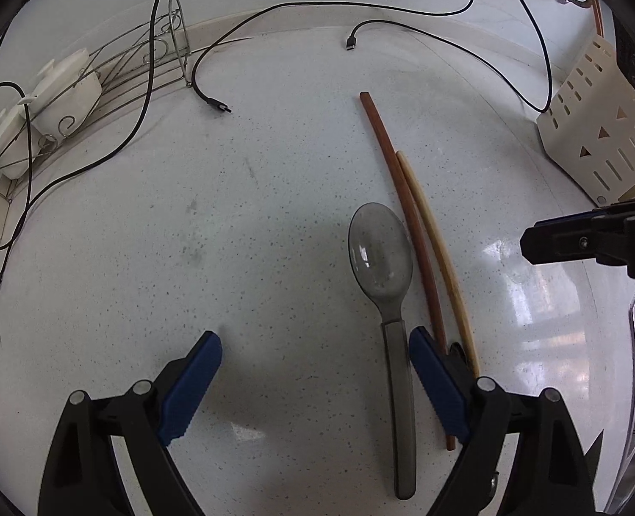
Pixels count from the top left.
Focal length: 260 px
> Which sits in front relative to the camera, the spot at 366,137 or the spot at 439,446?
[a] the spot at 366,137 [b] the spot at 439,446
b
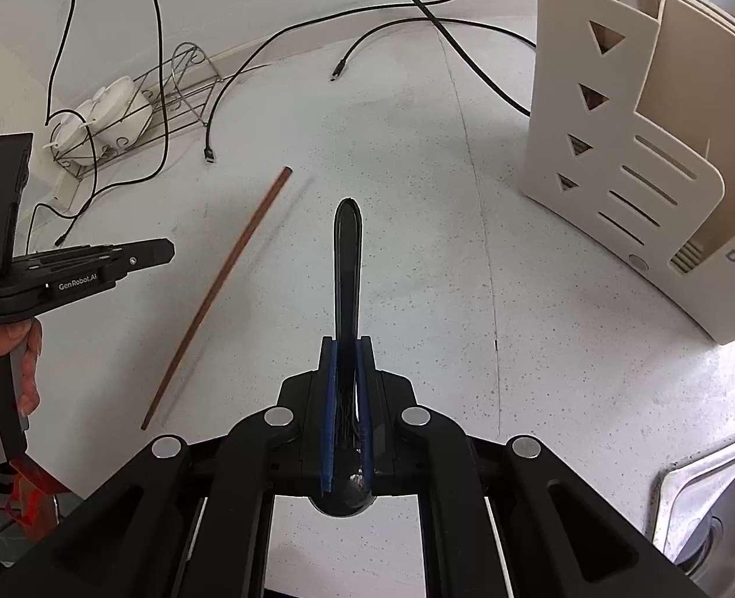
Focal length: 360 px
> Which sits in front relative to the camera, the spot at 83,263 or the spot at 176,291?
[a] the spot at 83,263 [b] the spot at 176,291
a
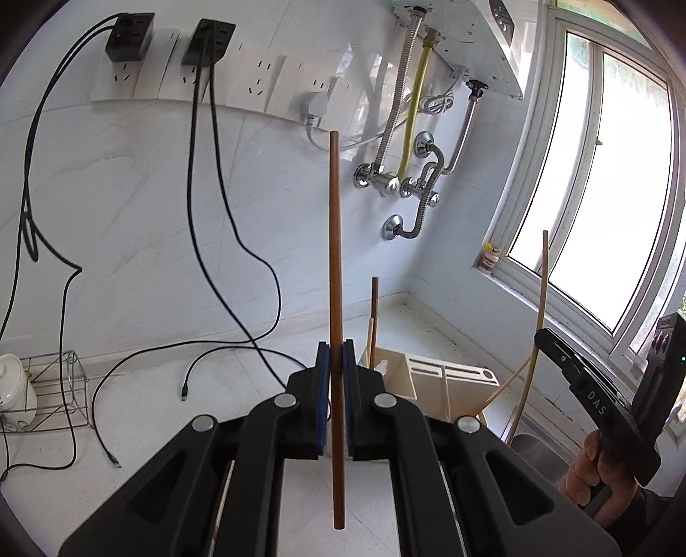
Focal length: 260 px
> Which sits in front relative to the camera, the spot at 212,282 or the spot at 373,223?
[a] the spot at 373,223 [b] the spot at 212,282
b
